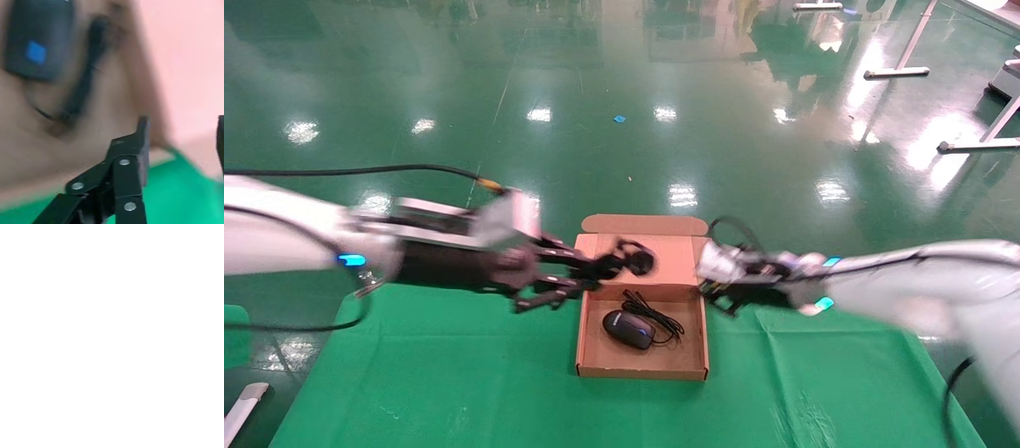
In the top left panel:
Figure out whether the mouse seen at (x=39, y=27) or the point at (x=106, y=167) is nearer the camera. Going with the point at (x=106, y=167).
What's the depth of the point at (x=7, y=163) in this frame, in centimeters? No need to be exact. 27 centimeters from the camera.
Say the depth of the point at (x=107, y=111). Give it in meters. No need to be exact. 0.30 meters from the camera.
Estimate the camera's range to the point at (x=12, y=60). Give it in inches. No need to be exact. Around 10 inches.
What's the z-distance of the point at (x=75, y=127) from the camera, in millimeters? Roughly 287 millimeters.
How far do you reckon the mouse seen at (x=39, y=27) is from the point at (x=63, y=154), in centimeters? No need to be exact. Just about 11 centimeters.
